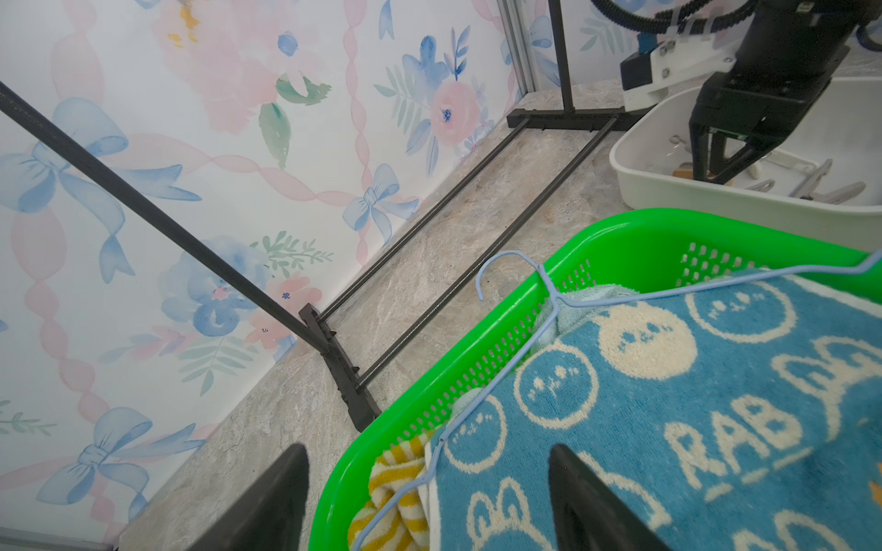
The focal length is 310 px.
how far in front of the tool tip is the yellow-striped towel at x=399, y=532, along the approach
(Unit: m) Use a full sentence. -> Projected onto the approach axis, the distance from the fingertips to the yellow-striped towel at x=399, y=532 comes to 0.057 meters.
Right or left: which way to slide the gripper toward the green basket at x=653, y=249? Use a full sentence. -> The side of the gripper that the green basket at x=653, y=249 is on is the right.
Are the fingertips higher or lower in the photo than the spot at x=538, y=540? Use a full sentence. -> In the photo, the fingertips appear higher than the spot at x=538, y=540.
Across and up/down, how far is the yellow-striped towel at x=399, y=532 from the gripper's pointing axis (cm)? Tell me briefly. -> Go 2.5 centimeters to the left and 15.9 centimeters down.
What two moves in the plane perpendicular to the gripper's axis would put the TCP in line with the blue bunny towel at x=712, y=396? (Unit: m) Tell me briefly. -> You'd move 0.140 meters to the right and 0.031 meters down.
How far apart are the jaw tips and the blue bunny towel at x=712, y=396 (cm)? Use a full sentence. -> The blue bunny towel at x=712, y=396 lies roughly 15.3 centimeters from the fingertips.
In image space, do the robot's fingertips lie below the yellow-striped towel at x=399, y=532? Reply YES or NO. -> NO.
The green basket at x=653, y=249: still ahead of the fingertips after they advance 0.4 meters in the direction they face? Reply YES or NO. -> NO
